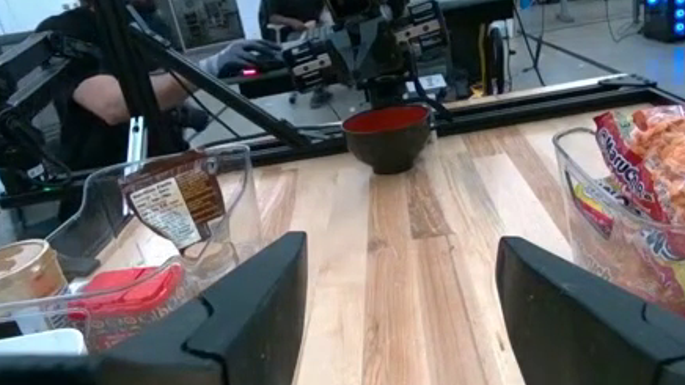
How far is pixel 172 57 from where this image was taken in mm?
733

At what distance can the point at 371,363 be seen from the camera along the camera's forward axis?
351mm

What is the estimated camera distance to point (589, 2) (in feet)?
17.006

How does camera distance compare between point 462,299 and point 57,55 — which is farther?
point 57,55

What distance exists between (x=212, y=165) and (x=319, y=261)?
0.134 metres

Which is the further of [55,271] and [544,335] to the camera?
[55,271]

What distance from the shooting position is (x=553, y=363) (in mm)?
81

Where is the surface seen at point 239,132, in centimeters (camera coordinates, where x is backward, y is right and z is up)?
(-95.1, -18.9, 11.1)

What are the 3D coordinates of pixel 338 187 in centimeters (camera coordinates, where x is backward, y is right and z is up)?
(-64.9, -0.4, 0.7)

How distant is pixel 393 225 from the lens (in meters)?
0.526

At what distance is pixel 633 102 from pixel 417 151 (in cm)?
34.0

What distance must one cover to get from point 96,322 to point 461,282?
264 millimetres

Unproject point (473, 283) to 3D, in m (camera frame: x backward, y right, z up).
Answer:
(-0.409, 0.105, -0.072)

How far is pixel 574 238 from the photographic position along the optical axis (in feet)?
1.241

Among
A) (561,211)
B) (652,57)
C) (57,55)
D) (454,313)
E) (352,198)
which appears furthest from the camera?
(652,57)

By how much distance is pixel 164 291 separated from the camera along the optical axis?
329mm

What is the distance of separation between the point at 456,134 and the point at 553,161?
18.3 centimetres

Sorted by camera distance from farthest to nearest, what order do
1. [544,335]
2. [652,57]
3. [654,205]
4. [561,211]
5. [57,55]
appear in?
[652,57]
[57,55]
[561,211]
[654,205]
[544,335]

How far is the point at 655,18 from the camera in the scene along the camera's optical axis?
441.6 centimetres

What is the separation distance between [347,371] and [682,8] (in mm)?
5135

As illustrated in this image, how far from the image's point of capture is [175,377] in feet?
0.160

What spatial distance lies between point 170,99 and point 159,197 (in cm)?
40.0

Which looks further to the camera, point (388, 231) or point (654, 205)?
point (388, 231)
